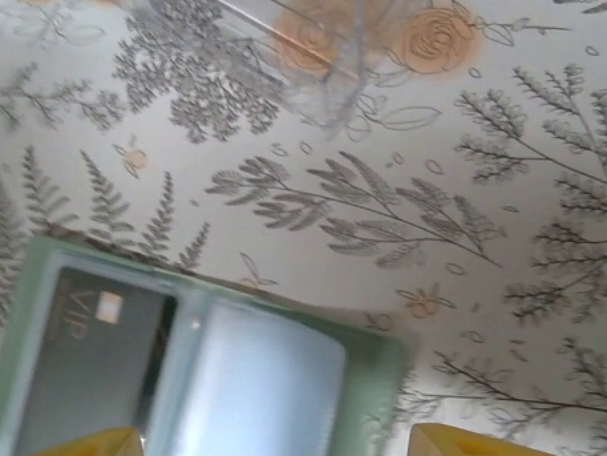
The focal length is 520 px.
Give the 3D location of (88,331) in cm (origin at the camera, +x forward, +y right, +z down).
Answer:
(20.6, -8.9, 4.3)

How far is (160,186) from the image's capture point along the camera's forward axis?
0.692ft

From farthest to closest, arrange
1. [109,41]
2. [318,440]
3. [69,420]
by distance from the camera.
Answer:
[109,41], [69,420], [318,440]

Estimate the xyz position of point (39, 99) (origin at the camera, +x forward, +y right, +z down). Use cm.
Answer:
(23.2, -12.1, -5.9)

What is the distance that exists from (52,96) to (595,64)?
21.8cm

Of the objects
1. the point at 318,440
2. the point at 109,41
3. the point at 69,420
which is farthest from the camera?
the point at 109,41

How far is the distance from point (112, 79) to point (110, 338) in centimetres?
11.2

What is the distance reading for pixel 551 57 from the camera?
187 millimetres

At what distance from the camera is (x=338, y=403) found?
0.18m

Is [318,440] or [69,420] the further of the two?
[69,420]

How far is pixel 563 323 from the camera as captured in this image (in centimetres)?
17.1

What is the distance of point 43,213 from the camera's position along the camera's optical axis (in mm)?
221

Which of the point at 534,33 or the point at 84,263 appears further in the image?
the point at 84,263

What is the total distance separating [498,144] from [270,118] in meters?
0.08

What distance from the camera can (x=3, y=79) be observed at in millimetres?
239

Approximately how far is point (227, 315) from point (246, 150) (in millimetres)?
65

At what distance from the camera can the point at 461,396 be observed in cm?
17.4

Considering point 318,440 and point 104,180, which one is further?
point 104,180

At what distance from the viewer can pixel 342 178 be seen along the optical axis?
0.20 meters

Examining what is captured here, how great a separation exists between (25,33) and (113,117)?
69mm

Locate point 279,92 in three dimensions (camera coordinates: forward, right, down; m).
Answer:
(0.207, -0.010, -0.053)

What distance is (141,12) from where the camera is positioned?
22.7cm
